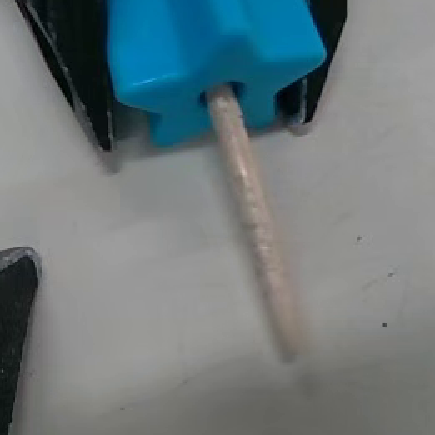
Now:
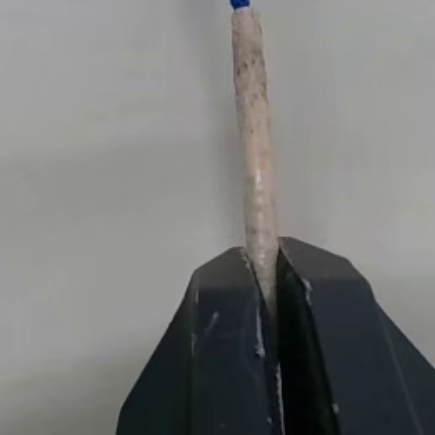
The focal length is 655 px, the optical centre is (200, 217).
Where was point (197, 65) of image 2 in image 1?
hidden
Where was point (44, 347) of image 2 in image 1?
[135, 377]
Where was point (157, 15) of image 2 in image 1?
hidden
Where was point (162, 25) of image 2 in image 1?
hidden
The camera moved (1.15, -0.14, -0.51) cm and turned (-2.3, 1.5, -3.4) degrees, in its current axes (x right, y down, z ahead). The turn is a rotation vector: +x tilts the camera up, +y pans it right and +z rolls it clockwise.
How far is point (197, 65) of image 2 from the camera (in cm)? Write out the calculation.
Same point in image 1: hidden, so can't triangulate
Estimated depth ~ 12.6 cm
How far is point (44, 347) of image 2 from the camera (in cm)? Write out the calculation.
Same point in image 1: (135, 377)
Lens distortion: small
With the camera's turn undone = (135, 377) rotated by (2.3, -1.5, 3.4) degrees = (110, 345)
Disparity in x = 110 - 44 = 66 px
Pixels from centre = 110 - 200 = -90 px
Depth = (focal length * move right - pixels from centre * move ahead) / disparity = (655 * 1.15 - (-90) * (-0.51)) / 66 = (753.25 - 45.9) / 66 = 707.35 / 66 = 10.7 cm
